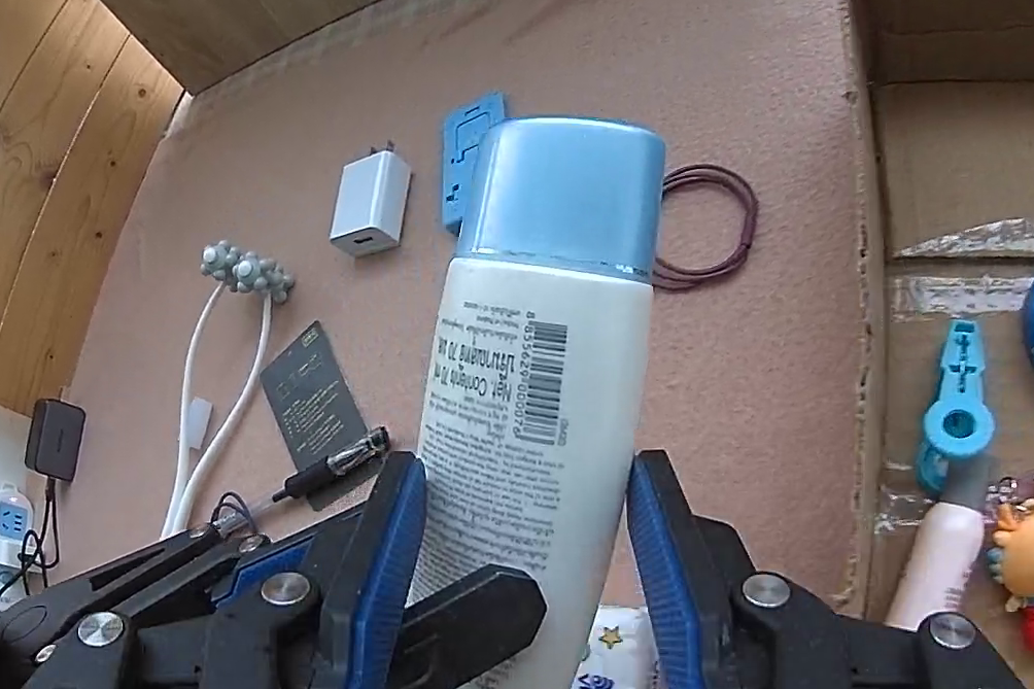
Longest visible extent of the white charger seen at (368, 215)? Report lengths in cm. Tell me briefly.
5.4 centimetres or so.

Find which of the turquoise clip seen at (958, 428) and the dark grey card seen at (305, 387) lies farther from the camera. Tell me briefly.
the dark grey card

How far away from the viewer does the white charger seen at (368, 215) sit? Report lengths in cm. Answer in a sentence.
It's 30.6 centimetres away.

